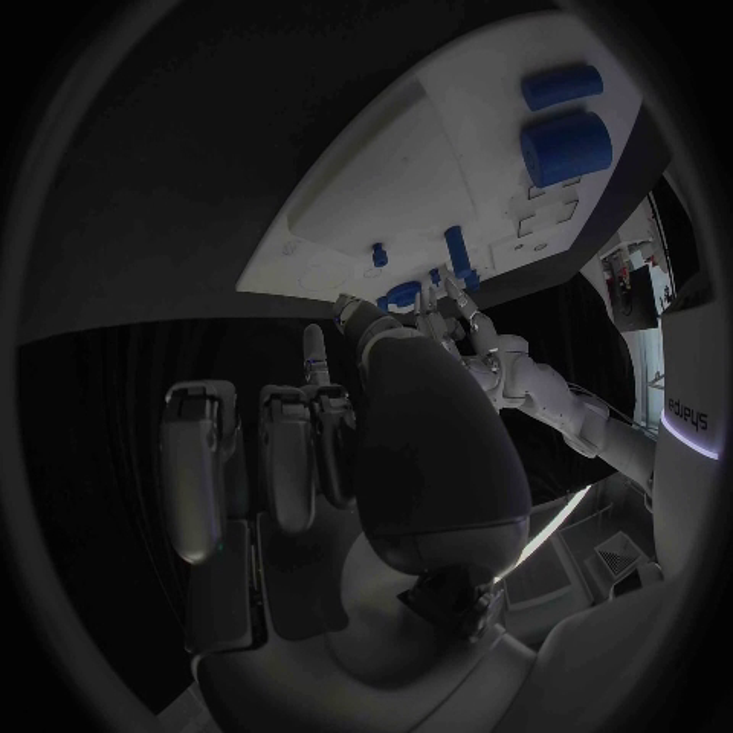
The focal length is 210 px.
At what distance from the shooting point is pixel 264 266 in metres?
0.173

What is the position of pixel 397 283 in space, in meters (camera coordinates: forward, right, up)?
(0.302, 0.056, 0.102)

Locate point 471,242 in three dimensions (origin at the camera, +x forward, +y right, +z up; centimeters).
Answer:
(21.7, 13.7, 12.4)

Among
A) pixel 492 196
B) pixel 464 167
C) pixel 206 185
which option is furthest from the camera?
pixel 492 196

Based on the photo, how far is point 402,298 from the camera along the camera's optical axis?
0.328m

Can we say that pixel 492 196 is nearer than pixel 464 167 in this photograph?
No

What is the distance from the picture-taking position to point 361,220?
0.132 m

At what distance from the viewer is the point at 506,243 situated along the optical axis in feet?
0.712

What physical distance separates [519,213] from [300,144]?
19.4 centimetres

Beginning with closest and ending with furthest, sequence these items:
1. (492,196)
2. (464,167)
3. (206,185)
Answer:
(206,185) → (464,167) → (492,196)

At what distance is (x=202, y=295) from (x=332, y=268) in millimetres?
152

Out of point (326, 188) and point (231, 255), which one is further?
point (231, 255)

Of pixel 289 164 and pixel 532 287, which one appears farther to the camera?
pixel 532 287

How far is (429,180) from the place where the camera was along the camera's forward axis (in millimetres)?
107

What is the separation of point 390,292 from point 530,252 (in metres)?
0.247

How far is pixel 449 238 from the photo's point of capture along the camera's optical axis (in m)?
0.163

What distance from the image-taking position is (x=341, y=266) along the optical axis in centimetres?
21.5

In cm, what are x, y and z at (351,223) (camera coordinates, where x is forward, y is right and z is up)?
(13.3, -0.7, 8.2)

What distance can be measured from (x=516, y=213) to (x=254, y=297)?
30.3 centimetres

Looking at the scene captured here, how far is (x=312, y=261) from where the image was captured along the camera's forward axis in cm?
19.1

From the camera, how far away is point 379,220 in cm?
13.7

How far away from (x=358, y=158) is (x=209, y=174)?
0.289 feet

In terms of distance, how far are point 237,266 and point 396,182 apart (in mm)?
156
